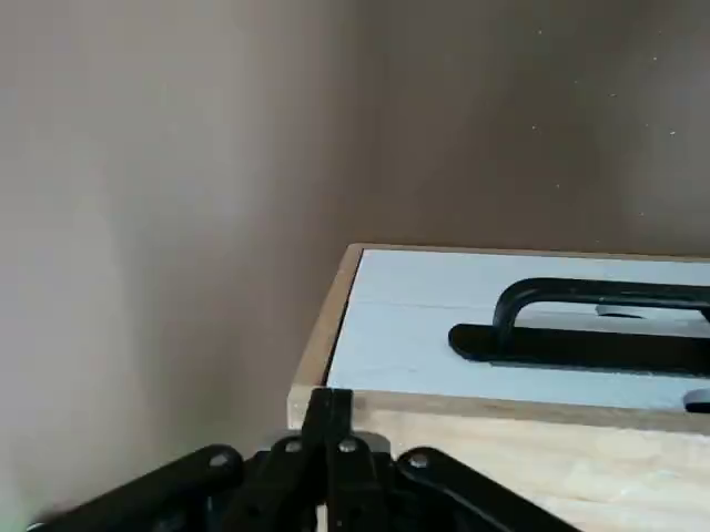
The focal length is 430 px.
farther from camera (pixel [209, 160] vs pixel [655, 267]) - pixel [209, 160]
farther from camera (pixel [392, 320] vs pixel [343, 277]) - pixel [343, 277]
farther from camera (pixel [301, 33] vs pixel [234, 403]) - pixel [234, 403]
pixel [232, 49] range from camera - 31.2cm
